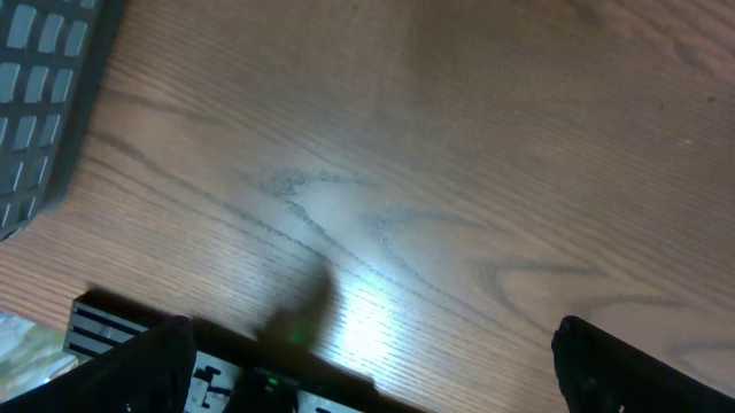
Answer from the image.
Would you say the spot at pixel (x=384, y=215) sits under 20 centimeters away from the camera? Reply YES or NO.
NO
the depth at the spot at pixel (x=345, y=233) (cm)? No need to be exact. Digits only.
34
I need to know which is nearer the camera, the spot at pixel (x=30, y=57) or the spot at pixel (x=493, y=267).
spot at pixel (x=30, y=57)
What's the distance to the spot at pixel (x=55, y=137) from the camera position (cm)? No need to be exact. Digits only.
30
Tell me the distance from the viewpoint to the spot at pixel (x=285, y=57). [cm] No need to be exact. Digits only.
31
